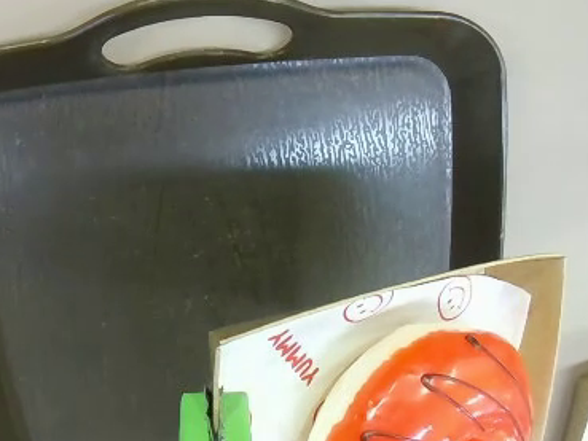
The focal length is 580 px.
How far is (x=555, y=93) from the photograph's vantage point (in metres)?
0.298

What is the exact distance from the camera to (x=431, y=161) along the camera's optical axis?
0.292 meters

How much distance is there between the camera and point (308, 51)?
0.263 metres

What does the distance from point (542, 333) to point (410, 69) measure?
0.145 metres

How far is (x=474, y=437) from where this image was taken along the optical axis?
178mm

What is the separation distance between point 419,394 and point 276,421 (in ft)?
0.145

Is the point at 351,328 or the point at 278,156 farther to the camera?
the point at 278,156

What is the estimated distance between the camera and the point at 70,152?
0.258 metres

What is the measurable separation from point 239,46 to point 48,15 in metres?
0.092

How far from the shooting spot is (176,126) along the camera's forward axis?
26.5cm

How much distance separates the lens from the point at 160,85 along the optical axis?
0.259 m

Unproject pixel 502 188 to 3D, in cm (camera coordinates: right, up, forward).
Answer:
(10.4, 1.6, 27.3)

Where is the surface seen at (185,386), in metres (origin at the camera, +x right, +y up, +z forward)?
(-0.058, -0.090, 0.299)

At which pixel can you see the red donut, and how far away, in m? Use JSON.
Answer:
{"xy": [429, 417], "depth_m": 0.168}

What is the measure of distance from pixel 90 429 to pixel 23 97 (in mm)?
185

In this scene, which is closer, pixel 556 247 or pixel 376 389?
pixel 376 389

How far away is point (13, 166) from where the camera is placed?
0.254 m

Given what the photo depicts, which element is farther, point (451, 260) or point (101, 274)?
point (451, 260)

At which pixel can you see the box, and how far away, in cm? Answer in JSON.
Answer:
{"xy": [533, 322], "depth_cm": 20.0}
